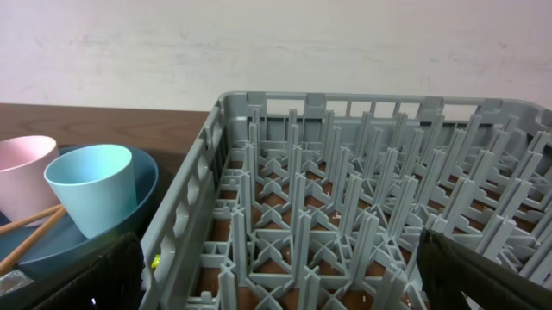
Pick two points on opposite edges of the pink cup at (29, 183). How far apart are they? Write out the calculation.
Physical span ≈ 8.8 cm
Opposite edges: (29, 136), (29, 215)
Span in pixels = 215 − 136 = 79 px
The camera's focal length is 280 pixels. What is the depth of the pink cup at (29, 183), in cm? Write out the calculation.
Distance from the camera = focal length × physical span / span in pixels = 280 × 8.8 / 79 = 31.2 cm
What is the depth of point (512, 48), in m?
0.50
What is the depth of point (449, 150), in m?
0.38
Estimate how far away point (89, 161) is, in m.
0.29
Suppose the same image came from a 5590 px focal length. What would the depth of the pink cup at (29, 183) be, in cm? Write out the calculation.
Distance from the camera = focal length × physical span / span in pixels = 5590 × 8.8 / 79 = 622.7 cm
